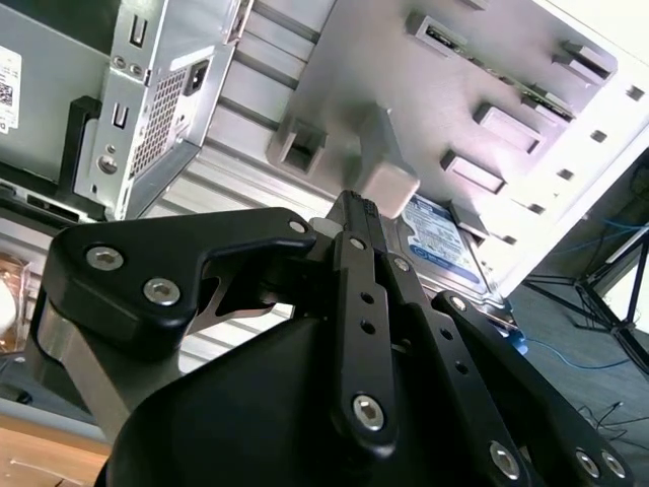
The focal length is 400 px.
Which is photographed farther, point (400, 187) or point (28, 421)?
point (28, 421)

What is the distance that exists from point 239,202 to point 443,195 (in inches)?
7.68

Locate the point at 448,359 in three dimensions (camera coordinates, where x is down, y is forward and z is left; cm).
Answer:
(2.5, 8.5, -2.7)

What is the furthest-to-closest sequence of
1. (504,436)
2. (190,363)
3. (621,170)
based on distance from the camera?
(190,363), (621,170), (504,436)

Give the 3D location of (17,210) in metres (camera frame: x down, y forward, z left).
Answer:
(-0.016, 0.211, 0.163)

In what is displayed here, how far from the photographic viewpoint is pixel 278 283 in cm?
11.0

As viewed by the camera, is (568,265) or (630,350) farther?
(568,265)

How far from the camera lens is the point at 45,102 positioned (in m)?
0.191

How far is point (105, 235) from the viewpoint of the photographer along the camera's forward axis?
7.9 centimetres

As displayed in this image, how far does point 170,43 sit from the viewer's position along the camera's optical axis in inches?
6.94

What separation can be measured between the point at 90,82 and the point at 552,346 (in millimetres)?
1870

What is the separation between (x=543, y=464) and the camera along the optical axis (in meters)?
0.081

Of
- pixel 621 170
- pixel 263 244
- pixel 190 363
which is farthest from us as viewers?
pixel 190 363

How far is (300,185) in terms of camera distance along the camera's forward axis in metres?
0.382

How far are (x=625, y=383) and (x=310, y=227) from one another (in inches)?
86.09

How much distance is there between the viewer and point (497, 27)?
298 millimetres

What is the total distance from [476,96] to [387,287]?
270 mm

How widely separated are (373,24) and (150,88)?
0.647ft

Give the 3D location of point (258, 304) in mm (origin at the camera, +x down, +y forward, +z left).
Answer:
(18, 112, 18)

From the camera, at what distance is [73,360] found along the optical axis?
75 millimetres

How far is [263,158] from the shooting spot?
369 millimetres

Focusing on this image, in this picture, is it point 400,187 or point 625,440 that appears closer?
point 400,187

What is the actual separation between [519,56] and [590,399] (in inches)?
79.68
